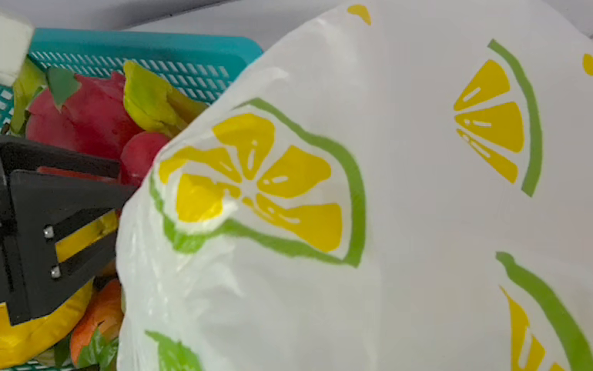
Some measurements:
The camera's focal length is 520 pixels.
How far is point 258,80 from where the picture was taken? ~17.4 cm
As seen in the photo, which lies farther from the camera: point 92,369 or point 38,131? Point 38,131
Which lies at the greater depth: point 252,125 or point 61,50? Point 61,50
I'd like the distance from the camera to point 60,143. ~37.3 cm
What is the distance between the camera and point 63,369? ~40.0 cm
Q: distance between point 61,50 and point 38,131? ~12.0 cm
